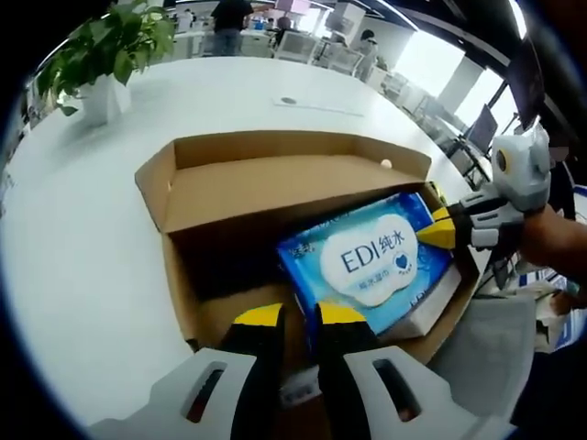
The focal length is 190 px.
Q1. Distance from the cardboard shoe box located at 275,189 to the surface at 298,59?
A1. 259.4 cm.

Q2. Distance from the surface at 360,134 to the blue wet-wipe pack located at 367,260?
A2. 38.0 cm.

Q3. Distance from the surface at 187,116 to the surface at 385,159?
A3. 37.7 cm.

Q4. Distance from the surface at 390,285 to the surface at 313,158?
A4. 20.4 cm.

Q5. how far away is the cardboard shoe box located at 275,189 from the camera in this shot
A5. 15.8 cm.

